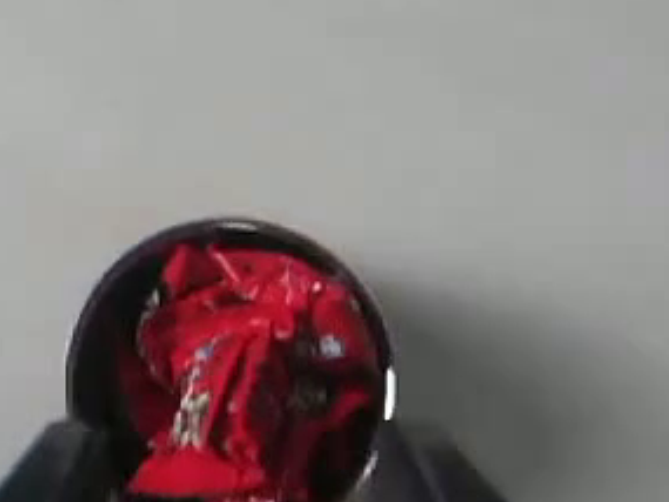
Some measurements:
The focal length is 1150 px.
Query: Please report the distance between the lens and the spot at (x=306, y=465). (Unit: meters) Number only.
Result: 0.230
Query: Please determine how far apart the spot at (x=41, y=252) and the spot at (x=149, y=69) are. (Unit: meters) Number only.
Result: 0.059
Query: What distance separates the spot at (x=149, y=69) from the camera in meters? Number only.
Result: 0.317
